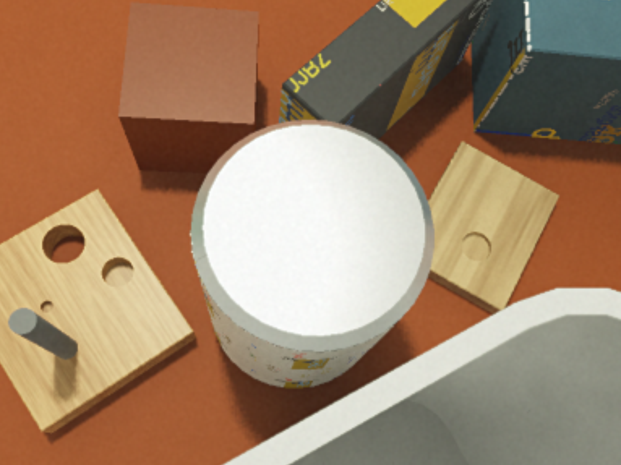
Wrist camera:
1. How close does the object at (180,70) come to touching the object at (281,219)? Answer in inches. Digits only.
1.1
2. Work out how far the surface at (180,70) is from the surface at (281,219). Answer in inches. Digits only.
4.3
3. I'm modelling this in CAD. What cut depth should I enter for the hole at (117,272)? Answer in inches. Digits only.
0.3
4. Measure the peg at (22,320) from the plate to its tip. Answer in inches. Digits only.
2.2
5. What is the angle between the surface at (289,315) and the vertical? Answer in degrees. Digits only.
90
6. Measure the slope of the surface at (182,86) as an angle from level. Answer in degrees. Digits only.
0
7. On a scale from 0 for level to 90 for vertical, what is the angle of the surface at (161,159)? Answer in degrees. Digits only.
90
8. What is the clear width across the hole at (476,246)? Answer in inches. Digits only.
0.6
